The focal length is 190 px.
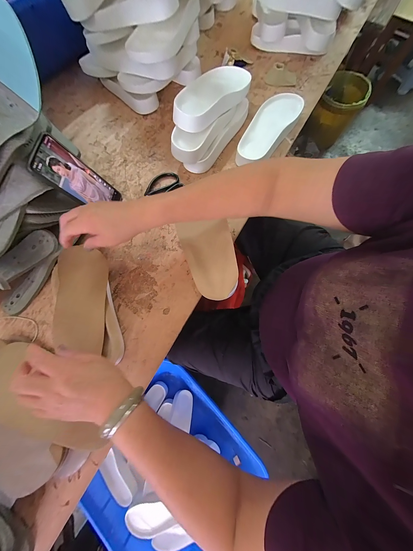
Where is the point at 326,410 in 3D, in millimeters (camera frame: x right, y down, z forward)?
(125, 140, 196)

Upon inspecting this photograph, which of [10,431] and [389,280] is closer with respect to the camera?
[389,280]

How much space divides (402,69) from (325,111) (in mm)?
1116

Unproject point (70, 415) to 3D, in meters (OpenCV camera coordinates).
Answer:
(-0.175, 0.182, 0.245)

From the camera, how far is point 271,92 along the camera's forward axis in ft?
1.746

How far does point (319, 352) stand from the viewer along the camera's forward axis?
225 mm

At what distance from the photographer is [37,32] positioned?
0.467 metres

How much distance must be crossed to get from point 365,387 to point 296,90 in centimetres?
71.7

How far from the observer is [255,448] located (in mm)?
894

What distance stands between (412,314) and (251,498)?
28.7cm

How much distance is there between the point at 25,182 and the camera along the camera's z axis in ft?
1.047

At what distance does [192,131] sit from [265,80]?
34.0 cm

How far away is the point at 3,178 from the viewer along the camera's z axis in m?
0.310

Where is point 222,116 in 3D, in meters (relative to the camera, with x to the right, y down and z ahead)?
(0.038, -0.372, 0.442)

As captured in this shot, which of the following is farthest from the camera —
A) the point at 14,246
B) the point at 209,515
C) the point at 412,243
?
the point at 14,246

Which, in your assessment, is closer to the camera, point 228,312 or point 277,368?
point 277,368

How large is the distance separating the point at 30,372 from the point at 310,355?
357mm

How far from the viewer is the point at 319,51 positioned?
0.539 metres

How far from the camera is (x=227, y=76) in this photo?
1.507 ft

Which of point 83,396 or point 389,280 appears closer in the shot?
point 389,280

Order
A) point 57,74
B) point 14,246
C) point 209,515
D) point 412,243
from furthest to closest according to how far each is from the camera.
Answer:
point 57,74
point 14,246
point 209,515
point 412,243

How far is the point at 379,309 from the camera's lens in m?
0.189

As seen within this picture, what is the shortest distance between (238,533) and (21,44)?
26.10 inches
